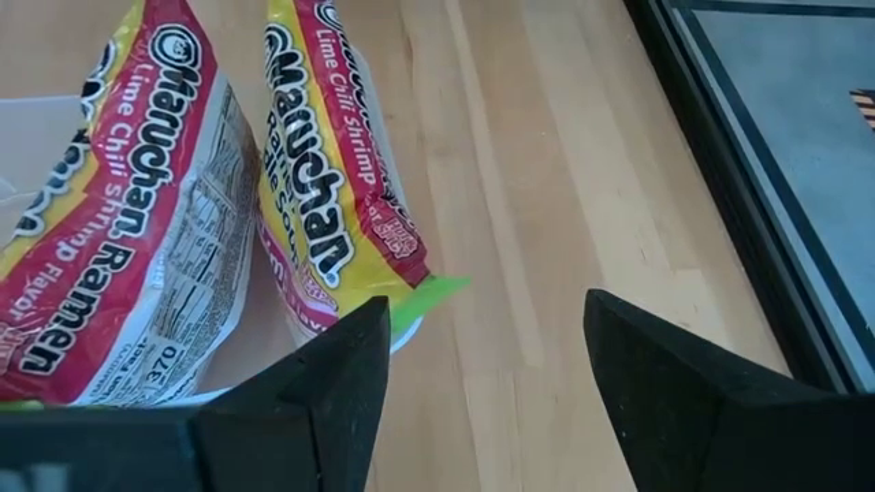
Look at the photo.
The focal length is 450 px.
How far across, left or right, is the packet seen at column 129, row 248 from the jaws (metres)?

left by 0.093 m

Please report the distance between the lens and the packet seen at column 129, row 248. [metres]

0.118 m

